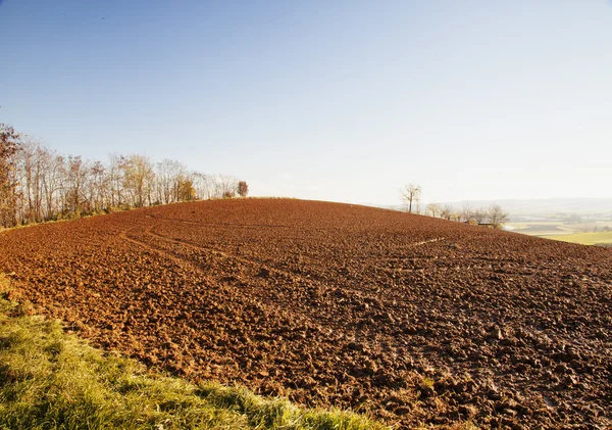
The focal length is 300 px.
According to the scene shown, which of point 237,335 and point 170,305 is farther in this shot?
point 170,305

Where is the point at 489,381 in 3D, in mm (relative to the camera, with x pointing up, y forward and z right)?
(-2209, 3980, 2432)

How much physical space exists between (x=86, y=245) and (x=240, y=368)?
12310mm

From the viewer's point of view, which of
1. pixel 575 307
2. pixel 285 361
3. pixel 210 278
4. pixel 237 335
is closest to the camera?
pixel 285 361

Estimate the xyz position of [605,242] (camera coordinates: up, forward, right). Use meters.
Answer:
(-3.38, 36.81, 36.78)

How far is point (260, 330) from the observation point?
5512mm

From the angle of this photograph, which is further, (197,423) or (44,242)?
(44,242)

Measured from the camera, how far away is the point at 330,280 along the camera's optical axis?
8719mm

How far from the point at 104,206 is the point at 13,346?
32.0 metres

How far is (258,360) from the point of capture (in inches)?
178

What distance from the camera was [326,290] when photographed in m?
7.80

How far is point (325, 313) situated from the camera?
6414 millimetres

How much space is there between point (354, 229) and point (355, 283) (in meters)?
11.5

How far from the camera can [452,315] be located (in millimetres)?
6230

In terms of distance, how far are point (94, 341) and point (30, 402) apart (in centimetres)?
223

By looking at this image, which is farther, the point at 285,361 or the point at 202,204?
the point at 202,204

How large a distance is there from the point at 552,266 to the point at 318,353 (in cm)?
999

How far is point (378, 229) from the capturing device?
1992cm

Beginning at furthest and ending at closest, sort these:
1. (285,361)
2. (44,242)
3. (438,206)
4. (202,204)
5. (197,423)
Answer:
1. (438,206)
2. (202,204)
3. (44,242)
4. (285,361)
5. (197,423)

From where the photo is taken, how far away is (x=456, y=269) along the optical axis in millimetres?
9906

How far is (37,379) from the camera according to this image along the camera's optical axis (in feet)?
10.5

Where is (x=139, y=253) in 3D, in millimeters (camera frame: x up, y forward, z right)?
(-1511, 11680, -6501)

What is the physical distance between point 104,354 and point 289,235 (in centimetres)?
1277
